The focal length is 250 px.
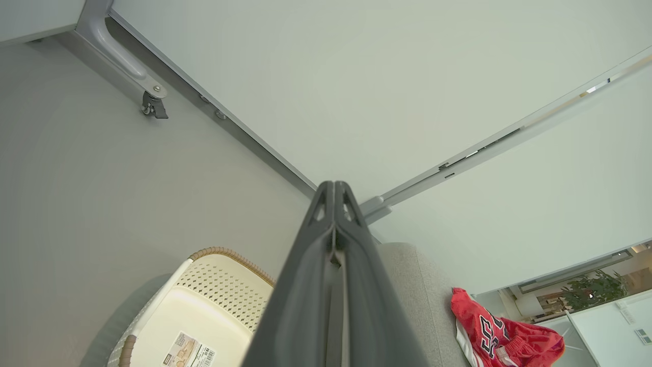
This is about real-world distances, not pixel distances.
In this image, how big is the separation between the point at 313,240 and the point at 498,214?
1.149 meters

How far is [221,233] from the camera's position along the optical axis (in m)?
0.613

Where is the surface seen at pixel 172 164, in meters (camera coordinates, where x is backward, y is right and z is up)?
(-0.601, -0.373, 0.029)

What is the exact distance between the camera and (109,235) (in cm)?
43.4

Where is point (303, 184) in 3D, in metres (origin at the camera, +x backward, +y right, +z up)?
(-1.003, -0.088, -0.035)

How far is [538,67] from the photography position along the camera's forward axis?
0.630 meters

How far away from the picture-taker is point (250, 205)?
72.9 centimetres

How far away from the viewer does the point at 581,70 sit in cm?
62.9

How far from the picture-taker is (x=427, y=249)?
1143 mm

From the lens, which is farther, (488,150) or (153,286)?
(488,150)

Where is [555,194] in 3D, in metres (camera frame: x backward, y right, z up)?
(-0.908, 0.859, -0.069)

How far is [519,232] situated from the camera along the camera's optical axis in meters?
1.055

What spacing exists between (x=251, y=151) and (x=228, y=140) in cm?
8.7

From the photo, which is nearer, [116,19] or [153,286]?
[153,286]

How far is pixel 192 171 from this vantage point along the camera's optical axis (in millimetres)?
633

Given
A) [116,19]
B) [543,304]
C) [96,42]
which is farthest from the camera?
[543,304]

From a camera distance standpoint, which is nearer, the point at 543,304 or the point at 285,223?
the point at 285,223

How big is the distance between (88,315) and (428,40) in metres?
0.854

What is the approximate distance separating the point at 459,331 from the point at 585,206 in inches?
34.50

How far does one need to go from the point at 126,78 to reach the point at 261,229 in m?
0.520

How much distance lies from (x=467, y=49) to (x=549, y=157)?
0.501 m

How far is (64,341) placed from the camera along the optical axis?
1.068 ft

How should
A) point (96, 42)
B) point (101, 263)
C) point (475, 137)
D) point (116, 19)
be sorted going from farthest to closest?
1. point (475, 137)
2. point (116, 19)
3. point (96, 42)
4. point (101, 263)
